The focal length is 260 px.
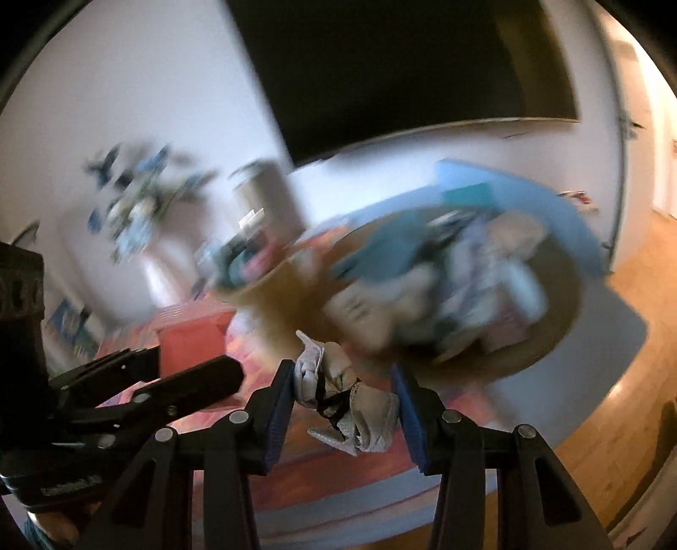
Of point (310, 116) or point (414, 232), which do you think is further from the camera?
point (310, 116)

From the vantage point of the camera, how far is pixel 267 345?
0.25m

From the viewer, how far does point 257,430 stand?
75 millimetres

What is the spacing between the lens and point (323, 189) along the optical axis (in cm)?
55.8

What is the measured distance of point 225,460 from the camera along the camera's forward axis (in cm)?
5.8

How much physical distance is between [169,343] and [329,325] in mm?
152

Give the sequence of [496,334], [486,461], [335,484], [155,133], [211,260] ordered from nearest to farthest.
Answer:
[486,461] < [335,484] < [496,334] < [211,260] < [155,133]

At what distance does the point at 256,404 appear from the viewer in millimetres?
86

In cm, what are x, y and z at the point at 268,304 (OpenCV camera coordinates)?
(-6.4, 0.4, 22.2)

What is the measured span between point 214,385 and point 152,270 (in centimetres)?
48.4

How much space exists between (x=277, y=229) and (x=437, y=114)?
42.4 cm

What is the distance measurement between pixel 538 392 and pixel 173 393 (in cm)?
26.5

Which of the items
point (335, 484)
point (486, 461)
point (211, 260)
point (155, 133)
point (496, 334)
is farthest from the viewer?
point (155, 133)

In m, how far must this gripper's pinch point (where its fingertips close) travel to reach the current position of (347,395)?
0.03

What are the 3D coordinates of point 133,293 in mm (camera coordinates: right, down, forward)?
(-583, -19, 560)

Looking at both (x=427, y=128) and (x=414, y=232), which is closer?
(x=414, y=232)

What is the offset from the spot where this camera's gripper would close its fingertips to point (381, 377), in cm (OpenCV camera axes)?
(3.5, 3.4, 9.9)

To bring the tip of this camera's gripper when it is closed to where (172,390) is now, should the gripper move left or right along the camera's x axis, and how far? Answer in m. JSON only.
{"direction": "left", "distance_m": 0.069}

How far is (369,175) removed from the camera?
0.56m

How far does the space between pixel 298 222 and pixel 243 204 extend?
0.467ft

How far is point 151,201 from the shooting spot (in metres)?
0.39

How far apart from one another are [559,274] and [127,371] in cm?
36.2

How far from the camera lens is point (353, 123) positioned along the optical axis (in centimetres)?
40.1

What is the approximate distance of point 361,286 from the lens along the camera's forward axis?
9.24 inches

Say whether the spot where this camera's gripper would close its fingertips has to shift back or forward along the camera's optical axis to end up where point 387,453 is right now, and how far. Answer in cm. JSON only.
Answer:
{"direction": "forward", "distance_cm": 5.6}

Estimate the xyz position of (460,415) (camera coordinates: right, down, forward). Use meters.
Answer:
(0.041, 0.039, 0.076)

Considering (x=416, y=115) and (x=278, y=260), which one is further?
(x=416, y=115)
